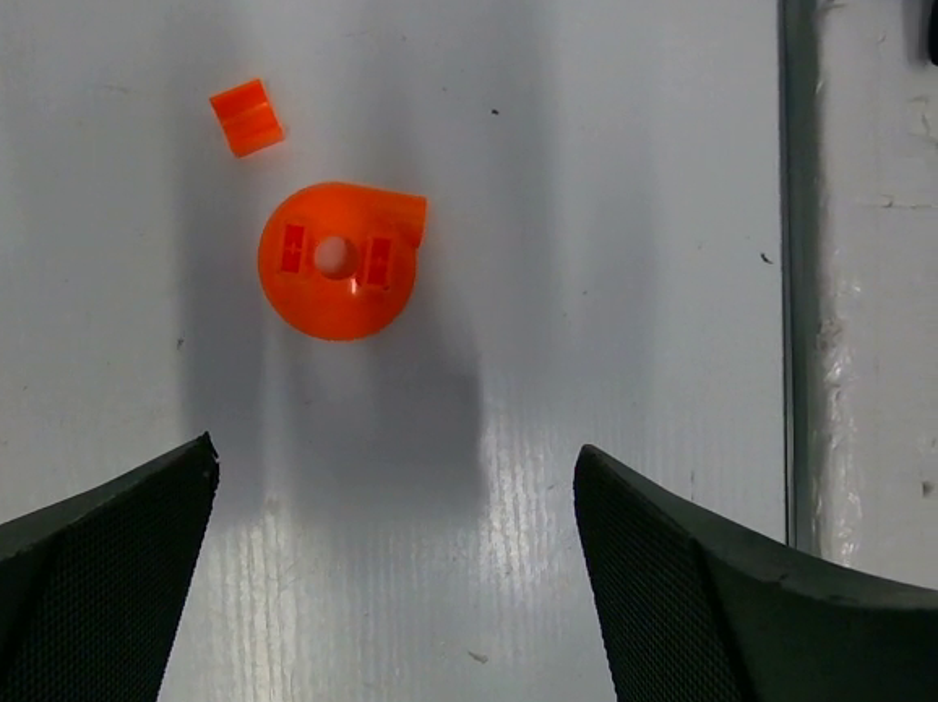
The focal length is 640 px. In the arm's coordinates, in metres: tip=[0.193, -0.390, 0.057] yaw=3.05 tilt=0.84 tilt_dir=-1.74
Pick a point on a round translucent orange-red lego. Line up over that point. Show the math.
Round translucent orange-red lego: at (344, 295)
Where the gripper would land: (385, 430)
Error right in the image ≈ -0.012 m
Error up in the image ≈ 0.041 m
Image right, in the arm's axes = (cos(yaw), sin(yaw)) = (cos(3.05), sin(3.05)) = (-0.996, 0.091)
Image up, in the arm's axes = (-sin(yaw), cos(yaw)) = (-0.091, -0.996)
Move = error right * image right + error up * image up = -0.012 * (-0.996, 0.091) + 0.041 * (-0.091, -0.996) = (0.008, -0.042) m
Target = tip + move = (0.193, -0.390) + (0.008, -0.042) = (0.201, -0.432) m
Distance to move = sqrt(0.008^2 + (-0.042)^2) = 0.043 m
Lined up before the move (within 0.02 m)? 0.043 >= 0.02, so no
